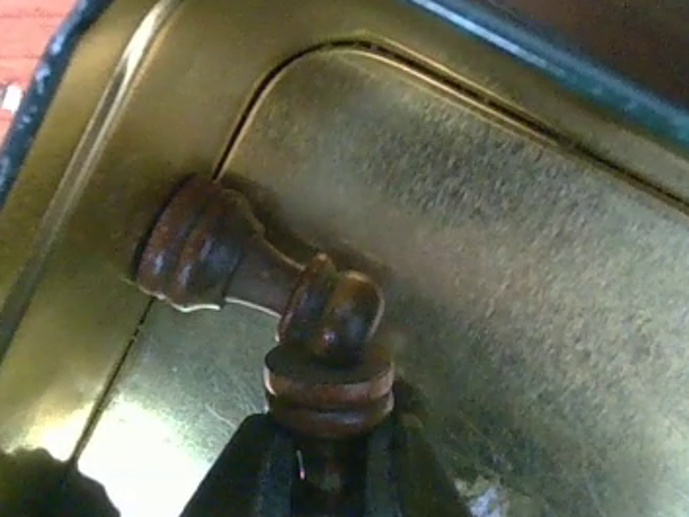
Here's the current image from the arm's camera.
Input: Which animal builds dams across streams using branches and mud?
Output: Beavers build dams from branches and mud.
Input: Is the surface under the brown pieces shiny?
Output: Yes, the surface under them is shiny and gold-coloured.
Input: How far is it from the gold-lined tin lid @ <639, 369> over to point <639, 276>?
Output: 1.2 cm
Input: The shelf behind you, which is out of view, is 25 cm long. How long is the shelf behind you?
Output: The shelf behind me is 25 cm long.
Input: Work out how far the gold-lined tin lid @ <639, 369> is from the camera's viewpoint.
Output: 9.7 cm
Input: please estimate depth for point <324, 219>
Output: 10.1 cm
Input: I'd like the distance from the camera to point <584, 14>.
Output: 8.2 cm
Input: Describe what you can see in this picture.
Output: Dark brown, turned pieces that look like chess pawns are in a shiny gold-coloured metal container, with dark gripper fingers around one of them at the bottom.
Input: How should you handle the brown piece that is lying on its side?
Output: I should grip it gently around its narrow middle so it doesn't roll or slip away.
